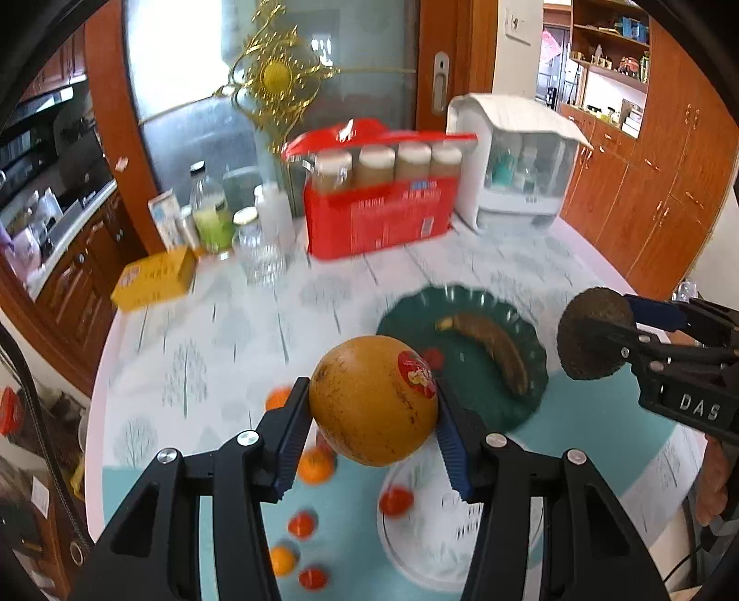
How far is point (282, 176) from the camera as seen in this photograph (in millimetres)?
558

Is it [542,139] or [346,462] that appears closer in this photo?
[346,462]

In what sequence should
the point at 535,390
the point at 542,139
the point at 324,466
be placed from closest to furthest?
the point at 324,466 < the point at 535,390 < the point at 542,139

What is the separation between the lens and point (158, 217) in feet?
1.513

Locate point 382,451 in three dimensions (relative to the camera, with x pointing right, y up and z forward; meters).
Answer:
(0.005, -0.046, 0.087)

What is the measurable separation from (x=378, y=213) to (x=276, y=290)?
21.1 centimetres

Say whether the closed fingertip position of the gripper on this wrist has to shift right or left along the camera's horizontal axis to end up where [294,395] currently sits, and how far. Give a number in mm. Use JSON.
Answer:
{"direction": "left", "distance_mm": 27}

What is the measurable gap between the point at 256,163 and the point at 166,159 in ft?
0.701

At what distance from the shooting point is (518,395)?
31.0 cm

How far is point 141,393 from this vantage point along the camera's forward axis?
322 millimetres

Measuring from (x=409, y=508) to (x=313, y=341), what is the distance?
251 millimetres

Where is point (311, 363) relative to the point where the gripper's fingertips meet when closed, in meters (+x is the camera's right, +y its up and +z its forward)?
(-0.074, -0.031, 0.239)

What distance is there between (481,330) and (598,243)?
194.7 cm

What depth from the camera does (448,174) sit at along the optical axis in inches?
16.97

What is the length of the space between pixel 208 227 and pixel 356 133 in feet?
1.043

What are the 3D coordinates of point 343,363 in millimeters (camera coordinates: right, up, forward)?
(-9, -17, 98)

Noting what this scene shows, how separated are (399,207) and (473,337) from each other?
243 mm

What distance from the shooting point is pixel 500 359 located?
33.3 cm

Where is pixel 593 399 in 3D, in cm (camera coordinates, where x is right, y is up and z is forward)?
(33.9, -13.0, 31.2)

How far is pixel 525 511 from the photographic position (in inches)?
1.83

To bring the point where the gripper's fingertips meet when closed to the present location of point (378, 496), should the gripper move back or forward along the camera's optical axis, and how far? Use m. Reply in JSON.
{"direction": "forward", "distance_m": 0.129}

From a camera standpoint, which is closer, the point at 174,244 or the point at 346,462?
the point at 346,462

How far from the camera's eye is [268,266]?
0.461 m

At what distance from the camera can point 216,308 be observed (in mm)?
434

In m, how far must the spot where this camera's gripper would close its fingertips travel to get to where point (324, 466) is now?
0.180

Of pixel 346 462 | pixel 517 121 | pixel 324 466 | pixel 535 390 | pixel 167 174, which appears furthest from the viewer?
pixel 167 174
